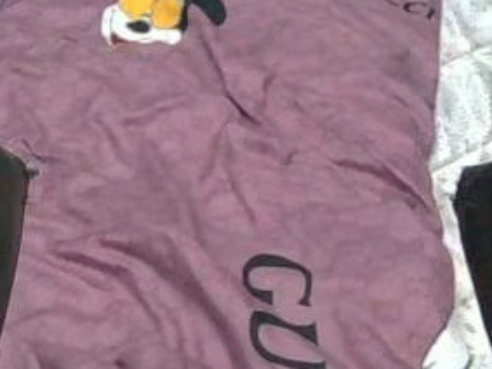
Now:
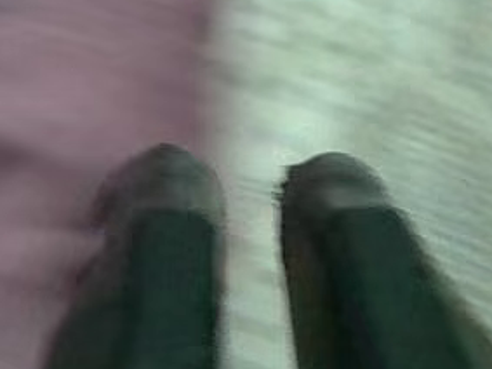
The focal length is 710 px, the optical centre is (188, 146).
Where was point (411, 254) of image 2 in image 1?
on the gripper
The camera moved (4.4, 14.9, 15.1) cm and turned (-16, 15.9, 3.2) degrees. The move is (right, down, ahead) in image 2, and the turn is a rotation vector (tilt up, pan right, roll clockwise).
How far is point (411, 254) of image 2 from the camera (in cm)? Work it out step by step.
Same point in image 1: it moves with the camera, so can't triangulate
Depth by eye ~ 7.1 cm
